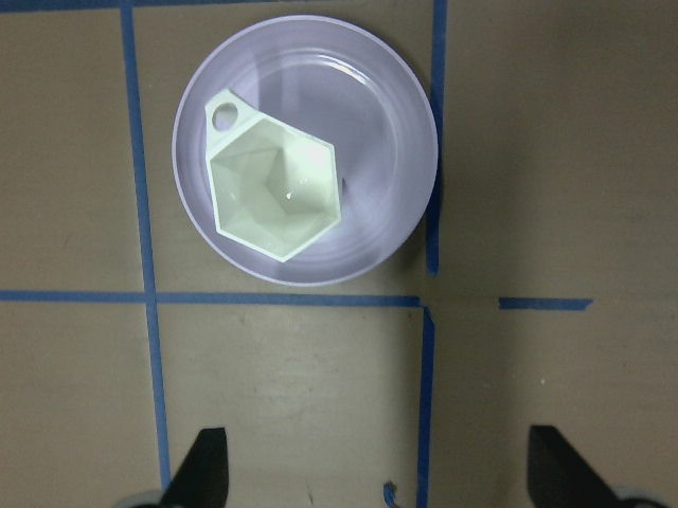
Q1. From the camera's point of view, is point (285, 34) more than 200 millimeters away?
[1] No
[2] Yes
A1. 2

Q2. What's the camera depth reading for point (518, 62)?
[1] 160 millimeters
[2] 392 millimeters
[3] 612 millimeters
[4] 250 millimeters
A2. 2

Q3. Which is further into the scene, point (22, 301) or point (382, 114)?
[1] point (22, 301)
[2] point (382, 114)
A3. 1

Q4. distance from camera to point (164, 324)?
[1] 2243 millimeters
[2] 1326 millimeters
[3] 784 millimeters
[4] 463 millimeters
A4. 4

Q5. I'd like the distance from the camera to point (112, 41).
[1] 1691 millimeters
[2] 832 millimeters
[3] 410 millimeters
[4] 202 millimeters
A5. 3

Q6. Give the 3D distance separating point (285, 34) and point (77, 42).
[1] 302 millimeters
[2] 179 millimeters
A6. 2

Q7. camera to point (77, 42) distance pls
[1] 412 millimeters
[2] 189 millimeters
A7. 1

